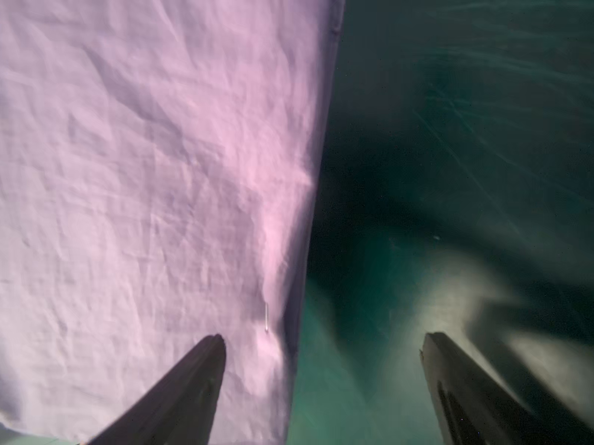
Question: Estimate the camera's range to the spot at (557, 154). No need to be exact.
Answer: Looks like 7 centimetres.

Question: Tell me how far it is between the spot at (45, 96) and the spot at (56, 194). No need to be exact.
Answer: Around 4 centimetres.

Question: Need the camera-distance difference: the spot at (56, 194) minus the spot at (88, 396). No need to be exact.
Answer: Something like -4 centimetres.

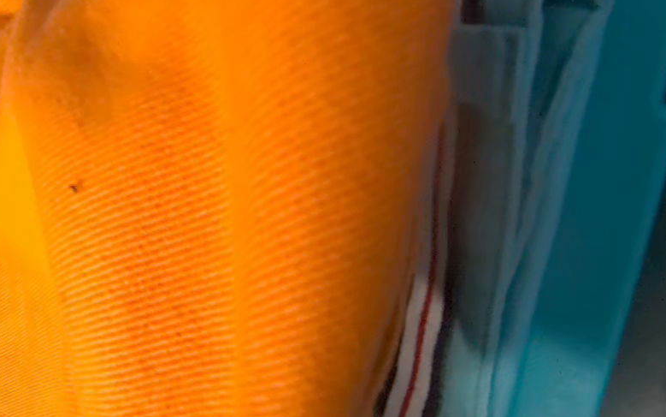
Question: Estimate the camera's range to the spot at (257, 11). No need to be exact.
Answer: Looks like 8 centimetres.

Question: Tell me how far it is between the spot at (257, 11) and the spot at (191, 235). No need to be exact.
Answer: Around 3 centimetres.

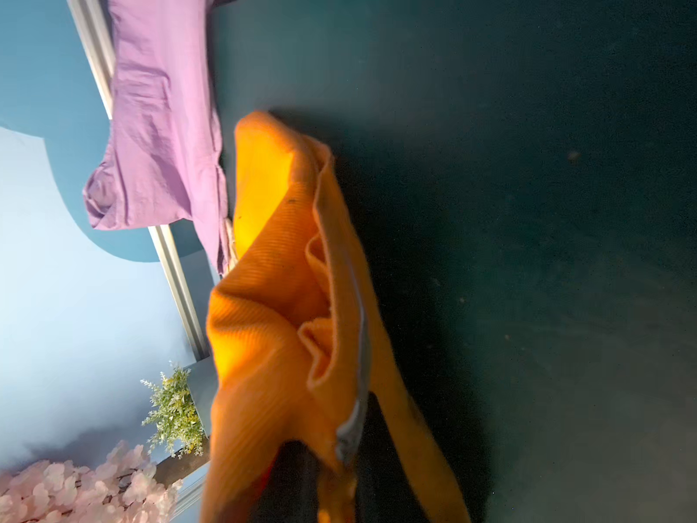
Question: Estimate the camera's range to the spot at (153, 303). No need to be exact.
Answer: Looks like 57 centimetres.

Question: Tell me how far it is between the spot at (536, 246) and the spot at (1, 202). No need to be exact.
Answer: Around 63 centimetres.

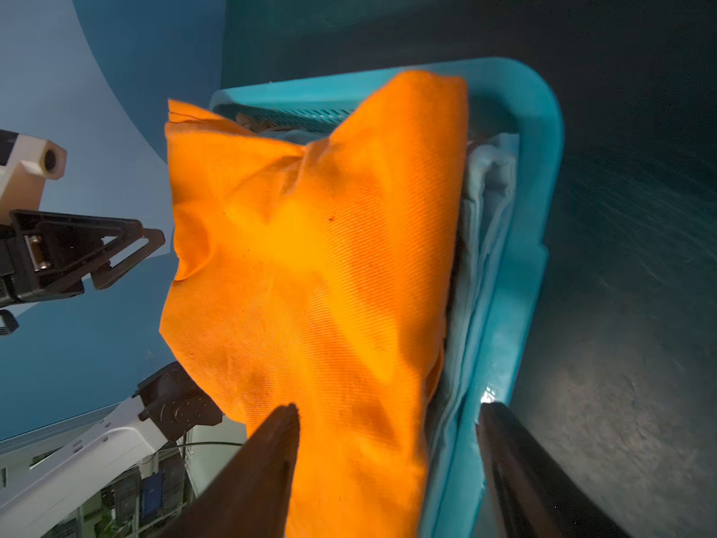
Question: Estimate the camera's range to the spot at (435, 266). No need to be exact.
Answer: Looks like 10 centimetres.

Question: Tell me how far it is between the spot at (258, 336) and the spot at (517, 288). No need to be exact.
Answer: Around 20 centimetres.

